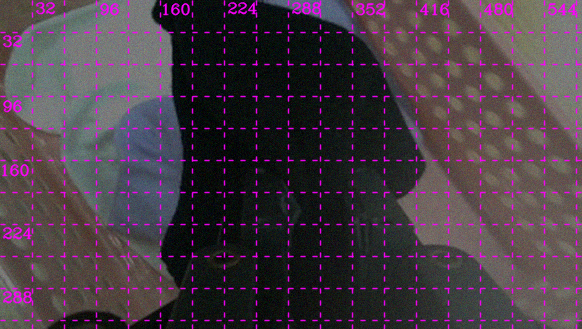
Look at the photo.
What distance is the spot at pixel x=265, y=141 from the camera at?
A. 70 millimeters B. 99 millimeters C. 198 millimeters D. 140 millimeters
B.
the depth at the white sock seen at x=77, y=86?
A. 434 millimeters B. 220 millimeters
B.
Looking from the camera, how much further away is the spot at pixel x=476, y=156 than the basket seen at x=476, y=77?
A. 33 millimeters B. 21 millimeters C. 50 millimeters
A.
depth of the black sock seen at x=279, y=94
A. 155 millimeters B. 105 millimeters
B.
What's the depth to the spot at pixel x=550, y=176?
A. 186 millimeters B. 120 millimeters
A.
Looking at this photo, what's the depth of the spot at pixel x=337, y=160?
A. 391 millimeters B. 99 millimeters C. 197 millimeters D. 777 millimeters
B.
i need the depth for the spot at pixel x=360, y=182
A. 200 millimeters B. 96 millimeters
B.
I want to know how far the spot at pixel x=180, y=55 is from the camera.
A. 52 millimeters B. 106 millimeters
B.
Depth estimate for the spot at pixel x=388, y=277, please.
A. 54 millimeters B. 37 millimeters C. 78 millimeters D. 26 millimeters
C.
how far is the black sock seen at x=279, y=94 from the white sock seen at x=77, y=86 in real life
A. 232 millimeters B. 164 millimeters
B.
